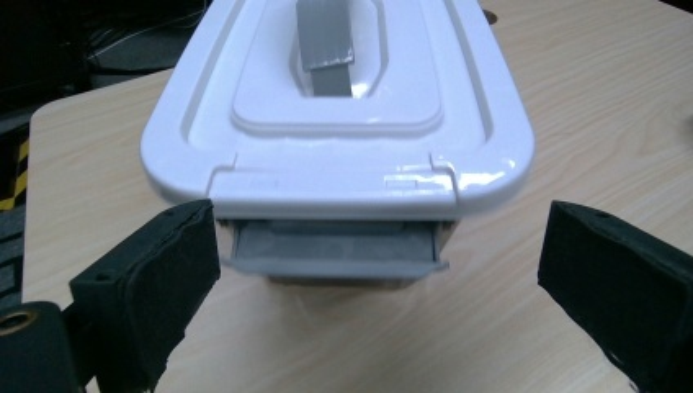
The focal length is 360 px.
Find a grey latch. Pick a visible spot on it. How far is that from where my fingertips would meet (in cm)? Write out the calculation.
Where the fingertips would meet: at (376, 220), depth ≈ 11.4 cm
Grey latch: at (330, 53), depth ≈ 19.1 cm
Forward = object depth - fingertip depth = 19.1 - 11.4 = 7.7 cm
Right of the fingertips ≈ -1.8 cm
Down from the fingertips ≈ -8.5 cm
Distance = sqrt(forward^2 + right^2 + down^2) = sqrt(7.7^2 + (-1.8)^2 + (-8.5)^2) = 11.6 cm
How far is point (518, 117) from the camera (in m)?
0.176
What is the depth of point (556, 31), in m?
0.459
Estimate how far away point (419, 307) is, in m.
0.240
